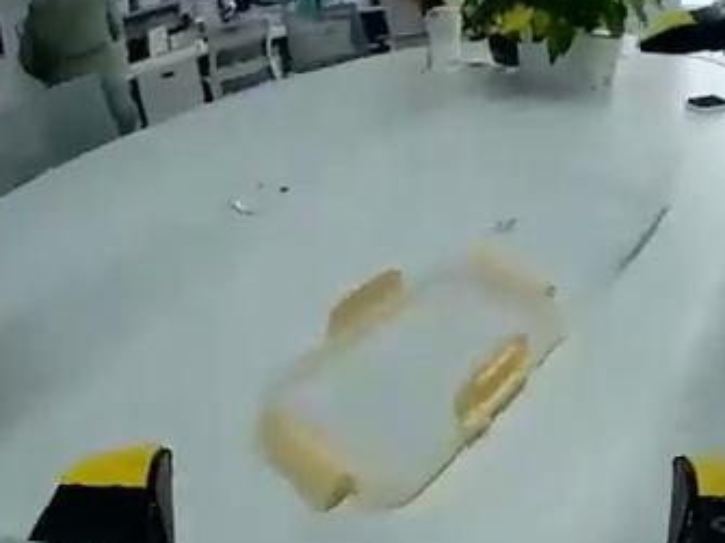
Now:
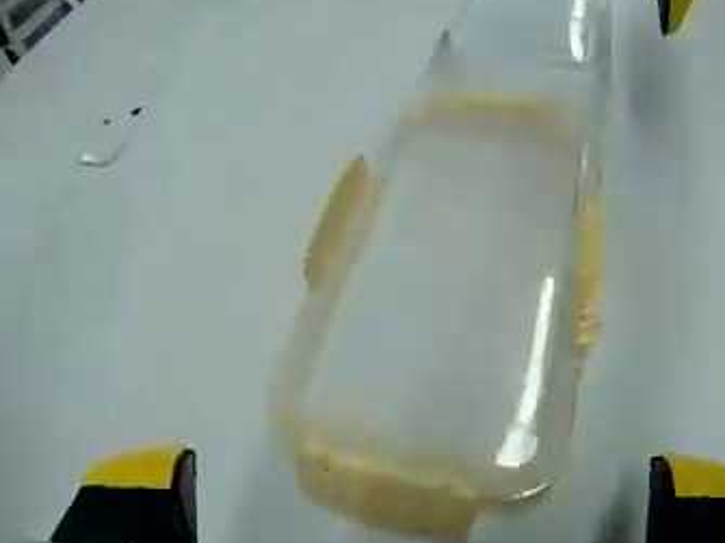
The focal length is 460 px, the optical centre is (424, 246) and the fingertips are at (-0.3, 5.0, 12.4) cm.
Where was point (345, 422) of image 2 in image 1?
[310, 420]
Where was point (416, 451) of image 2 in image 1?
[342, 454]
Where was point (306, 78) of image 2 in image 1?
[406, 215]
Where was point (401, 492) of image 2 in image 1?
[324, 475]
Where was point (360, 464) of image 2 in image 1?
[305, 446]
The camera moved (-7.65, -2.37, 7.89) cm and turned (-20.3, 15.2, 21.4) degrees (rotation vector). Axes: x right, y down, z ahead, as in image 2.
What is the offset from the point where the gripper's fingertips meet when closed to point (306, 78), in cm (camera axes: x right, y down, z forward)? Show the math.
In image 1: (406, 215)
Lens distortion: too large to triangulate
Depth by eye ≈ 28.4 cm
Right of the camera ≈ -7.9 cm
Down from the camera ≈ -11.1 cm
From the fingertips = (right, down, depth) - fingertips = (-7.9, -11.1, 28.4) - (-0.3, 5.0, 12.4) = (-7.6, -16.1, 16.0) cm
Between the fingers? no
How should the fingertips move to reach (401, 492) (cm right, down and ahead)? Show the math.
In image 1: (324, 475)
Lens distortion: significant, but it mostly cancels in the depth
Without the rotation = (324, 475) rotated by (20.3, -15.2, -21.4) degrees = (268, 348)
Disparity in y = 348 - 492 = -144 px
Pixels from centre = 348 - 246 = 102 px
Depth = (focal length × move down - pixels from centre × move ahead) / disparity = (460 × (-2.37) - 102 × 7.89) / (-144) = (-1090.2 - 804.78) / (-144) = -1894.98 / (-144) = 13.2 cm
Right of the camera ≈ -0.7 cm
Down from the camera ≈ 7.9 cm
From the fingertips = (right, down, depth) - fingertips = (-0.7, 7.9, 13.2) - (-0.3, 5.0, 12.4) = (-0.4, 2.9, 0.8) cm
Between the fingers? no
